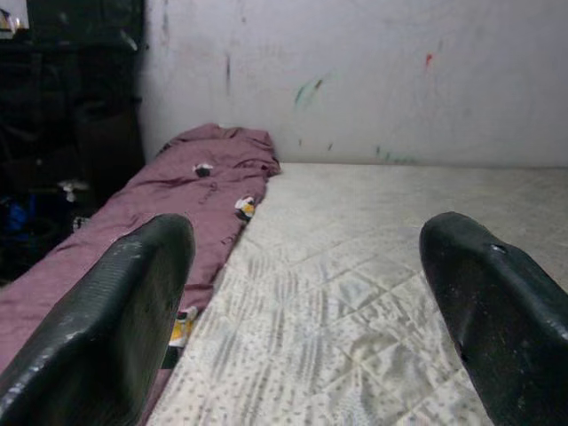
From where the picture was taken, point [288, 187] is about 1166 mm away.
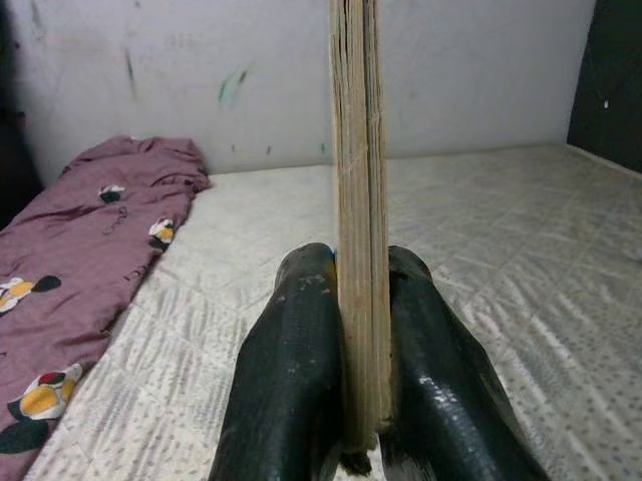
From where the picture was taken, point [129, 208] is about 1040 mm away.
